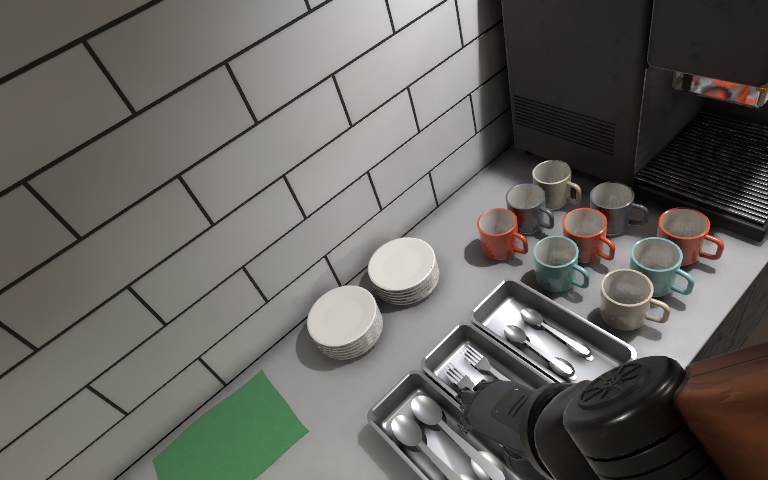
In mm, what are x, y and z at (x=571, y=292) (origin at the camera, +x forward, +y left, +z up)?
(931, -349, -98)

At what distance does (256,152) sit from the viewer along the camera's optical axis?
0.813 metres

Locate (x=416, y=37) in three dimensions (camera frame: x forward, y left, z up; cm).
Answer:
(92.7, -6.0, 37.5)

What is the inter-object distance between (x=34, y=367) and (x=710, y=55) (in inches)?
43.31

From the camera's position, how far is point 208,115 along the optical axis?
73.6 centimetres

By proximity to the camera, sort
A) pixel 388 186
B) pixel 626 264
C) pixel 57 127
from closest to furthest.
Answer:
pixel 57 127 → pixel 626 264 → pixel 388 186

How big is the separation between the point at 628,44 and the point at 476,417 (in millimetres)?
720

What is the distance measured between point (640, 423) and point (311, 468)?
0.707 m

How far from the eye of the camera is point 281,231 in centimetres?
91.5

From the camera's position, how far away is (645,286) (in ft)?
2.714

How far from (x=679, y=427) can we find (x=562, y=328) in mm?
676

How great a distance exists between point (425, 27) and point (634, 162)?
19.23 inches

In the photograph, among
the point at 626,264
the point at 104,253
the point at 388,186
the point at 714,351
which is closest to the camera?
the point at 104,253

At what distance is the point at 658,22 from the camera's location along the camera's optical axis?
77.6 cm

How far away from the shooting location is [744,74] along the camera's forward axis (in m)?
0.730

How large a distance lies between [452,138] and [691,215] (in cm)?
49.0

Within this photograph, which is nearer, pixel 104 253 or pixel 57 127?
pixel 57 127

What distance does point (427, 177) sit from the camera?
1.116m

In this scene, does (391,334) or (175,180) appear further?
(391,334)

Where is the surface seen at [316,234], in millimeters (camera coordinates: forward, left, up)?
(974, 131, 11)

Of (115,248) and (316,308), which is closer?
(115,248)

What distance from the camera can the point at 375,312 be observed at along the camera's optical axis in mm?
941

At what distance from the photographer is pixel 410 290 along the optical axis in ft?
3.173
